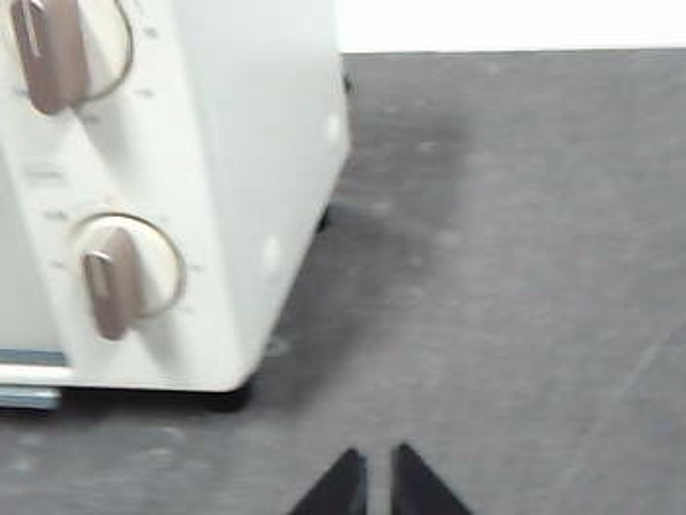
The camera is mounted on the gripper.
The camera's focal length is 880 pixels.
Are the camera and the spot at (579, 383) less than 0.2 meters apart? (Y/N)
N
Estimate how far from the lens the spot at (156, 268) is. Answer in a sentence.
The spot at (156, 268) sits about 0.281 meters away.
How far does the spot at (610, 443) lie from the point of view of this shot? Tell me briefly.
About 0.305 meters.
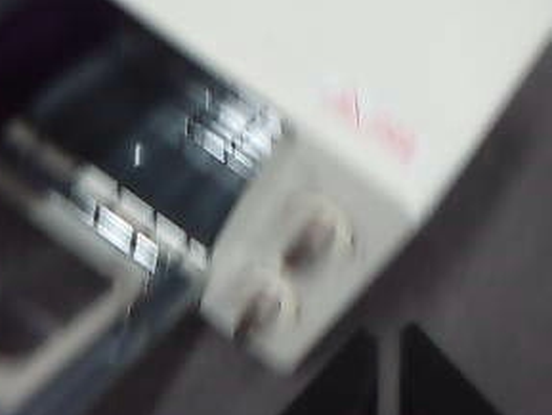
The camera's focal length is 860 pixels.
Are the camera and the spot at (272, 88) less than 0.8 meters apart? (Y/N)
Y
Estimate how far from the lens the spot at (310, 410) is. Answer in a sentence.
The spot at (310, 410) sits about 0.096 meters away.
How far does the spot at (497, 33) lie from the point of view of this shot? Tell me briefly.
About 0.437 meters.
